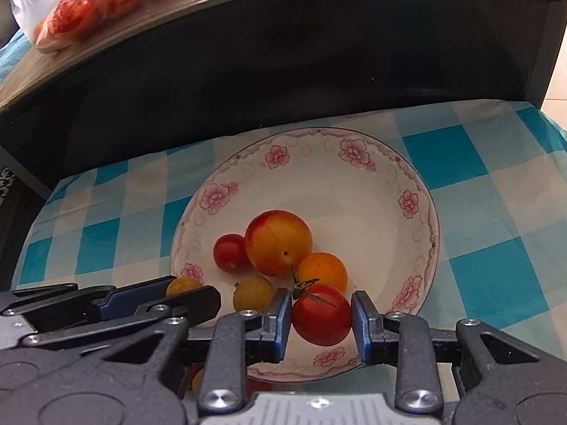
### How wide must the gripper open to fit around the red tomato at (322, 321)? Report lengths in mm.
24 mm

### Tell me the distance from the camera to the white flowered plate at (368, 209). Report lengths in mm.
238 mm

